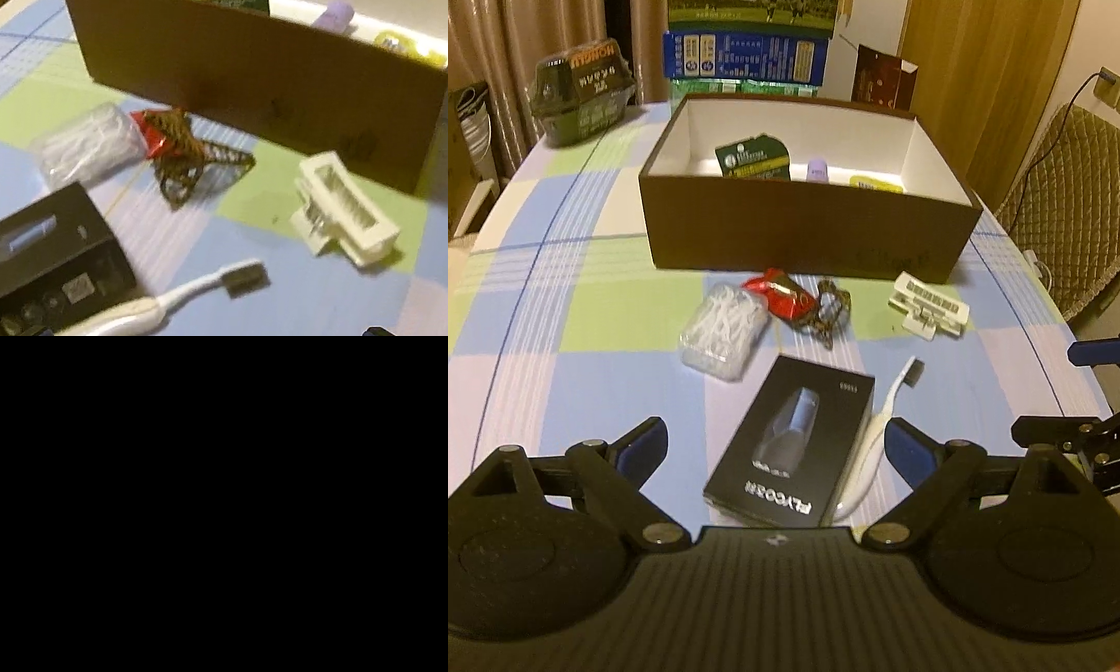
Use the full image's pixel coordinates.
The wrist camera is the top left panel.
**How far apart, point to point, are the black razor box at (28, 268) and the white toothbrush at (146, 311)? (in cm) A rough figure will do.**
The distance is about 8 cm.

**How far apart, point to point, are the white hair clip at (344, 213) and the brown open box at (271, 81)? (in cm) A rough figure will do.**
The distance is about 11 cm.

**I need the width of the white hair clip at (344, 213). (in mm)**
I'd say 53 mm.

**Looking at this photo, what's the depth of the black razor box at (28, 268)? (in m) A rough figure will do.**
I'd estimate 0.25 m.

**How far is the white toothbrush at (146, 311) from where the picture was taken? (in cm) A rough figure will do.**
28 cm or so.

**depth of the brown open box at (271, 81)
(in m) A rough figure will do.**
About 0.33 m.

